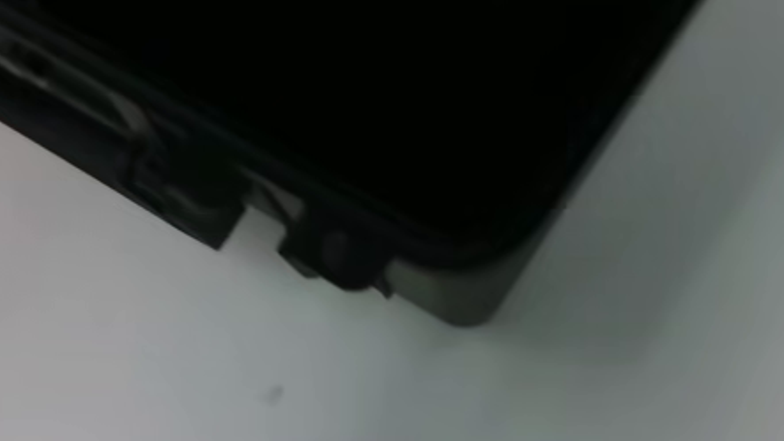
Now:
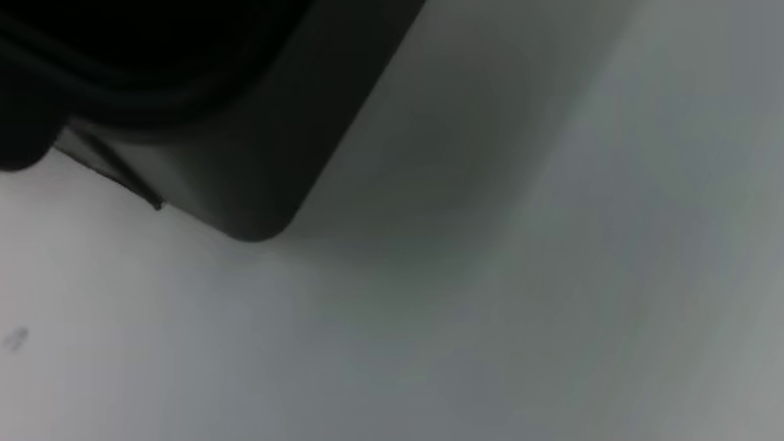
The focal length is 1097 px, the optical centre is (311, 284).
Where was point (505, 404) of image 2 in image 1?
out of view
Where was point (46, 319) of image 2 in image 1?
[294, 381]
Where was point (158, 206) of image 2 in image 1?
[388, 296]
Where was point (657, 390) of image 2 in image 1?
out of view
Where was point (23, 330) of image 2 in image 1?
[276, 388]
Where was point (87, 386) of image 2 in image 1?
[324, 436]
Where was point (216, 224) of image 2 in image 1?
[436, 316]
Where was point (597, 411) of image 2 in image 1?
out of view
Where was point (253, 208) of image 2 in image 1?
[475, 309]
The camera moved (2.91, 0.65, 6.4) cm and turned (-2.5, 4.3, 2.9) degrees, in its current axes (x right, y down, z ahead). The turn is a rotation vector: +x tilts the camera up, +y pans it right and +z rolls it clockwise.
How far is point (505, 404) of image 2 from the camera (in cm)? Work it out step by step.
In image 1: out of view, so can't triangulate
Estimated depth ≈ 22.1 cm
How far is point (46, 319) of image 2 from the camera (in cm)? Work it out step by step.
In image 1: (294, 381)
Lens distortion: small
Without the rotation = (294, 381) rotated by (2.5, -4.3, -2.9) degrees = (215, 336)
Parallax in x = 215 − 46 = 169 px
Pixels from centre = 215 − 311 = -96 px
Depth = (focal length × move right − pixels from centre × move ahead) ÷ parallax = (1097 × 2.91 − (-96) × 6.4) ÷ 169 = (3192.27 − (-614.4)) ÷ 169 = 3806.67 ÷ 169 = 22.5 cm
